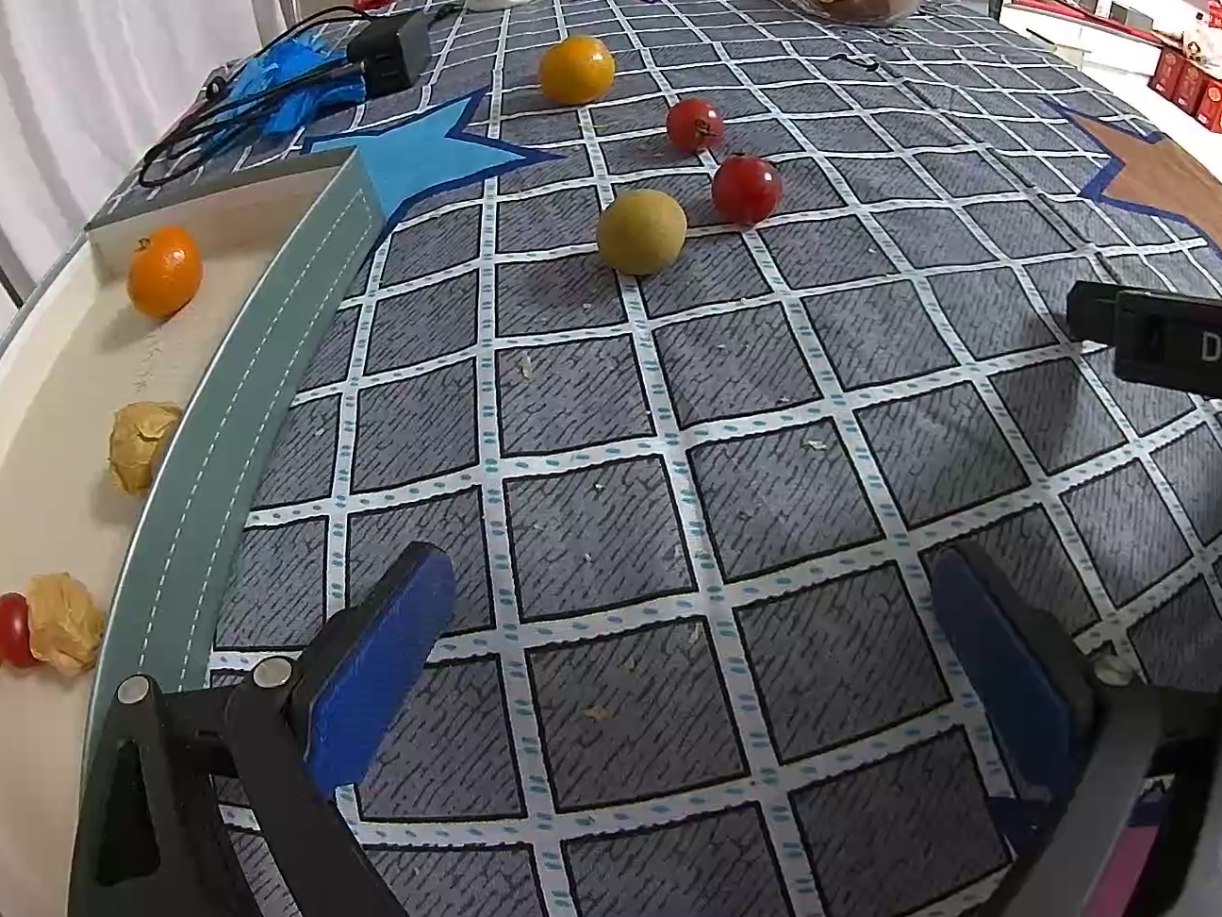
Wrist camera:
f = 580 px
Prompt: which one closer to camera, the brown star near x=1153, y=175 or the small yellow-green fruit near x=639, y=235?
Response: The closer one is the small yellow-green fruit.

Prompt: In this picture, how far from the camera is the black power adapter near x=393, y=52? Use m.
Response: It's 0.269 metres away.

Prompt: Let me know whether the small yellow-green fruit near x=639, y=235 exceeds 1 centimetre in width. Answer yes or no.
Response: yes

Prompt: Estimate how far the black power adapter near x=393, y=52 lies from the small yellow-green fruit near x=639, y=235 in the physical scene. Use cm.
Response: Straight line: 24.9 centimetres.

